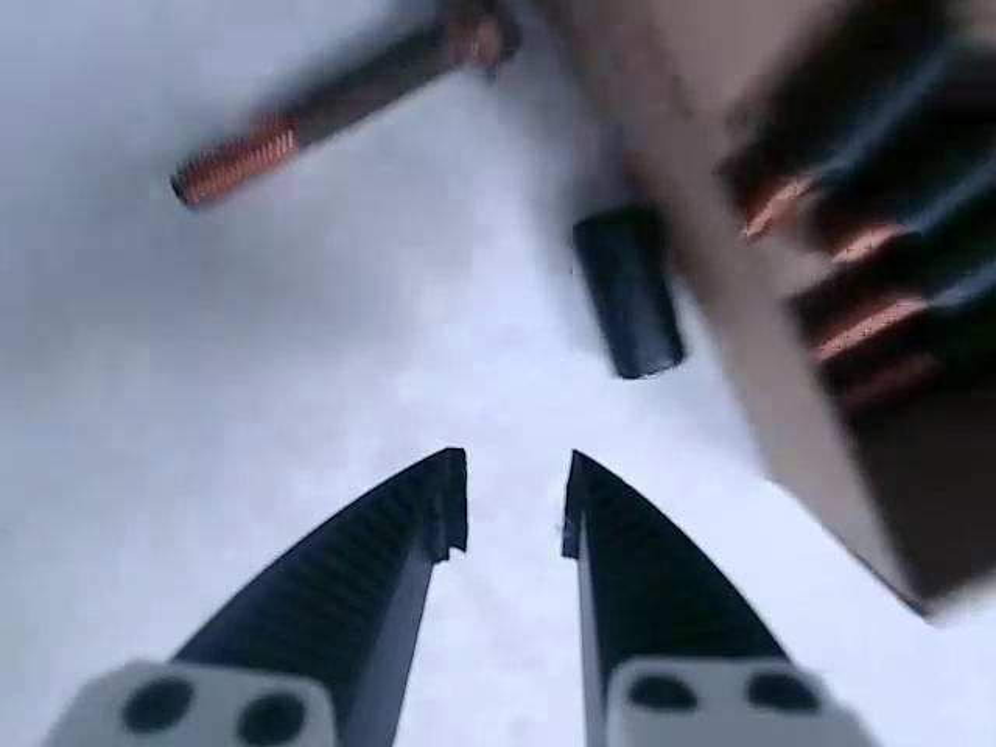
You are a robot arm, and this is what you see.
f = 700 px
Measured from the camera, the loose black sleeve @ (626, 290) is 6 in away.
